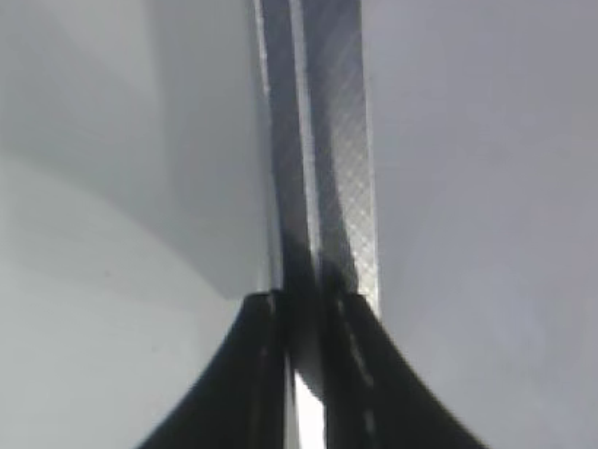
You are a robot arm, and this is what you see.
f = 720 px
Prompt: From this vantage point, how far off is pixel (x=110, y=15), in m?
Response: 0.126 m

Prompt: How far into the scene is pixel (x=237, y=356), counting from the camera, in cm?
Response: 9.6 cm

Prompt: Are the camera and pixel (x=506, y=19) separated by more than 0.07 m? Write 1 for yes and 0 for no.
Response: 1

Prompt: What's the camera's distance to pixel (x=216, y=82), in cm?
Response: 13.8 cm

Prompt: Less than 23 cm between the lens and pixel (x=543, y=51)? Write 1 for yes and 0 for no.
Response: 1

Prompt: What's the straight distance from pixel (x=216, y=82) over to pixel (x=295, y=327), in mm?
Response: 51 mm

